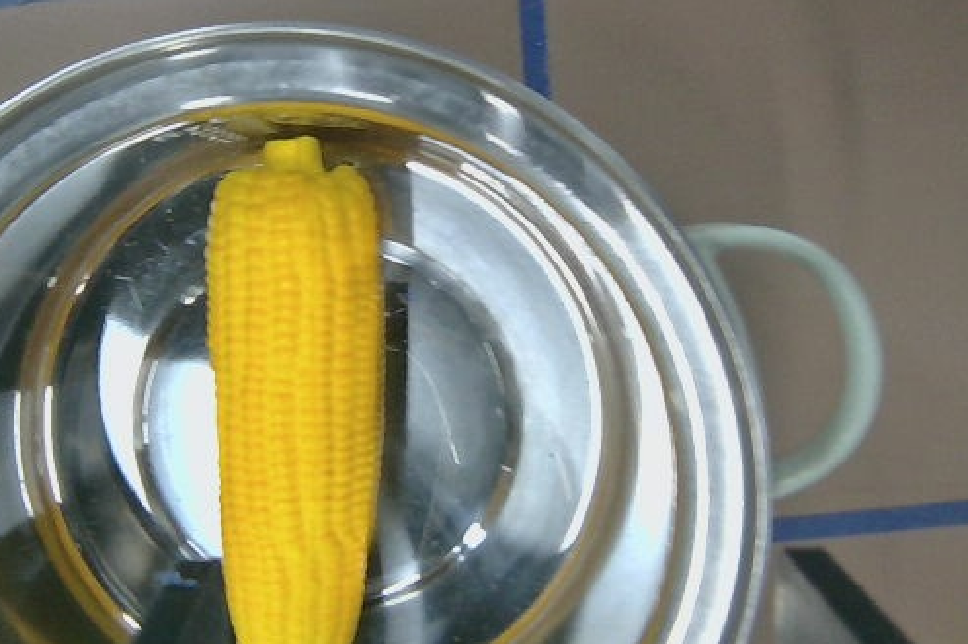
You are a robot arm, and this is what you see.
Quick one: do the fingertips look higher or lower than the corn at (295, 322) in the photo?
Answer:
lower
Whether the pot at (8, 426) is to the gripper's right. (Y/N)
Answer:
N
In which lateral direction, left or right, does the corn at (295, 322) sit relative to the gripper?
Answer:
left
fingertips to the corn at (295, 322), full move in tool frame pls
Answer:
left: 51 millimetres, up: 26 millimetres and forward: 103 millimetres
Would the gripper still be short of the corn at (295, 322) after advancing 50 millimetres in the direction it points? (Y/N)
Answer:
Y
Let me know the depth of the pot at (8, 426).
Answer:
approx. 285 millimetres
